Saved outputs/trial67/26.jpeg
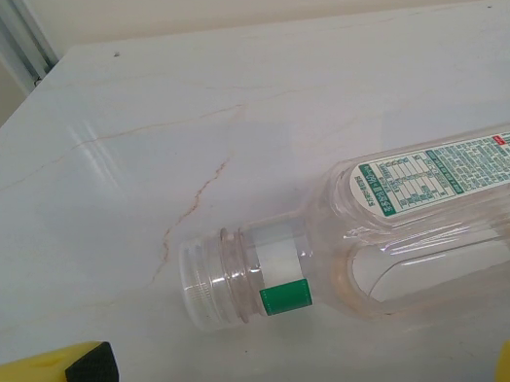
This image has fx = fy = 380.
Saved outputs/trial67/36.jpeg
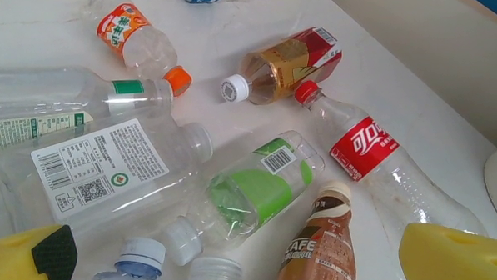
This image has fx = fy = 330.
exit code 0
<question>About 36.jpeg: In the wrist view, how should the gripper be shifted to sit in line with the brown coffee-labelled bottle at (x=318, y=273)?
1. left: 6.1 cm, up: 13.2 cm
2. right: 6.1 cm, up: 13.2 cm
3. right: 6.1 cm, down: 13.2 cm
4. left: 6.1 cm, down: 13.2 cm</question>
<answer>3</answer>
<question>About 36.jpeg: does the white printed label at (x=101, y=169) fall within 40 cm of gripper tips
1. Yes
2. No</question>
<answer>1</answer>
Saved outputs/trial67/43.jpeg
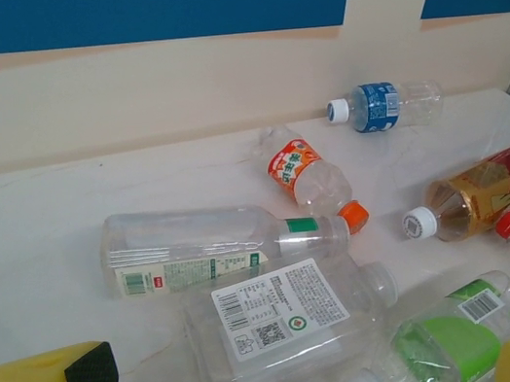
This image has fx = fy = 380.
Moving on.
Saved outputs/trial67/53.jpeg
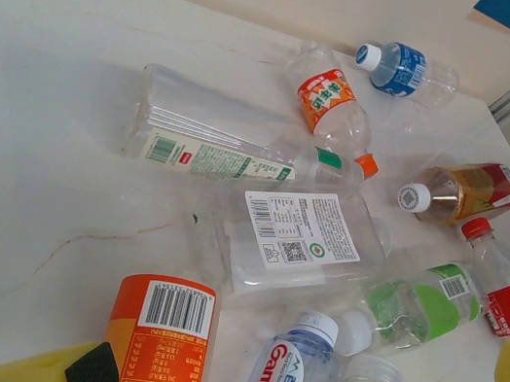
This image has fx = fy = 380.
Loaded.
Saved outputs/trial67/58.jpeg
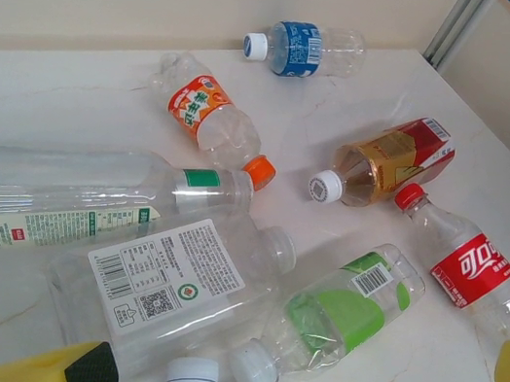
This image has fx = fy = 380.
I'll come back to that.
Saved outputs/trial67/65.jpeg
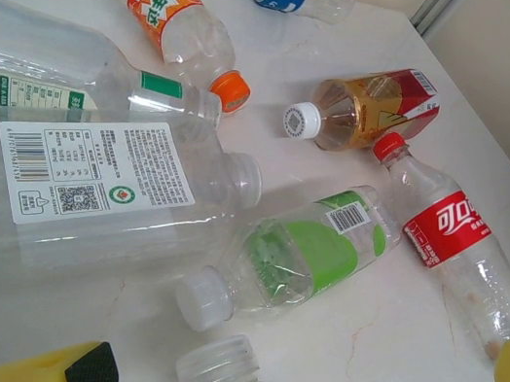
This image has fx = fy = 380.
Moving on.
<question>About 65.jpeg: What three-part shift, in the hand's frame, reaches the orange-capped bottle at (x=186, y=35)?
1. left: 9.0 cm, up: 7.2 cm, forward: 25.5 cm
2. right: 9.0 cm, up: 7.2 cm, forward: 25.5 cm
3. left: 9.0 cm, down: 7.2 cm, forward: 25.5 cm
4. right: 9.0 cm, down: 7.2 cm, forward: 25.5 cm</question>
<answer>1</answer>
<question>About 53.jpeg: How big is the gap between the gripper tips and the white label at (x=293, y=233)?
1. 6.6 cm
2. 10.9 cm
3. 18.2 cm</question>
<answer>3</answer>
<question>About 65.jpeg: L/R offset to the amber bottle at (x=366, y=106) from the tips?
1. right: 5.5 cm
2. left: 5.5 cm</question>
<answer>1</answer>
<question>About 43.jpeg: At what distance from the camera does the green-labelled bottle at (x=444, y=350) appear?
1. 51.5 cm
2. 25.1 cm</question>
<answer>2</answer>
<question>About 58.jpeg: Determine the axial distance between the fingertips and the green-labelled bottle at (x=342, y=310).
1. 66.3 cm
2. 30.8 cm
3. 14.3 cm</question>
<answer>3</answer>
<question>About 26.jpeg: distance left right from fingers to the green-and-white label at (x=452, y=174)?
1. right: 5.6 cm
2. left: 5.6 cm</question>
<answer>1</answer>
